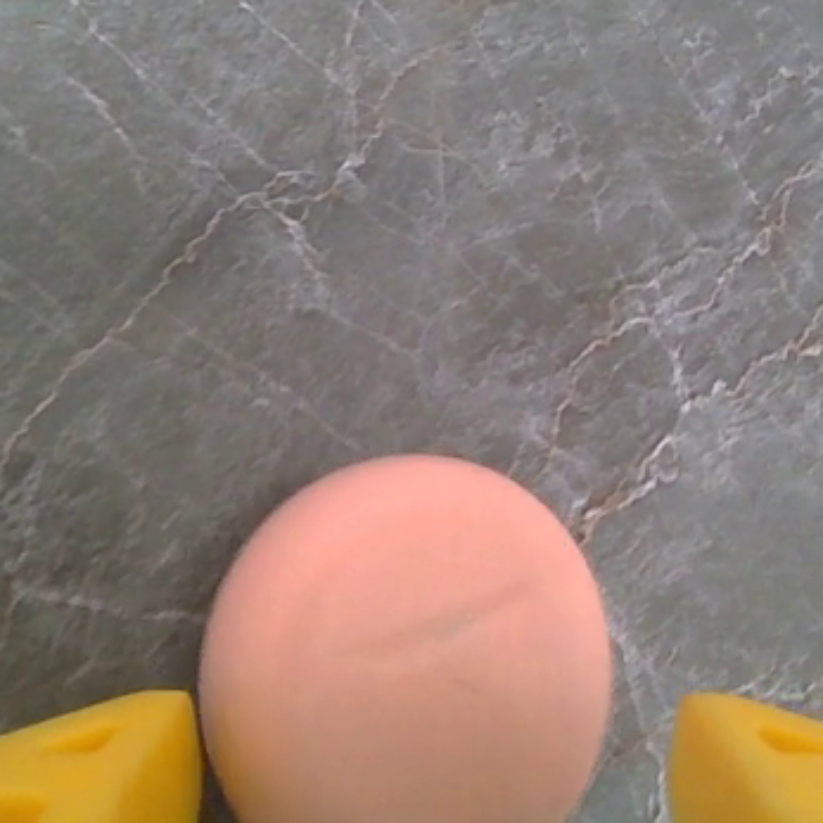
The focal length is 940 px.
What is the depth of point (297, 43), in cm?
12.6
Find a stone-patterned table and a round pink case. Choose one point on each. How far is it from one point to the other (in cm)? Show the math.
Stone-patterned table: pixel (624, 107), depth: about 14.9 cm
Round pink case: pixel (404, 672), depth: about 9.8 cm
Offset in the image plane: about 8.2 cm
Depth offset = 14.9 - 9.8 = 5.1 cm
Total distance = sqrt(offset in the image plane^2 + depth offset^2) = sqrt(8.2^2 + 5.1^2) = 9.7 cm
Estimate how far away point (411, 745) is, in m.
0.098
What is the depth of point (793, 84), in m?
0.166
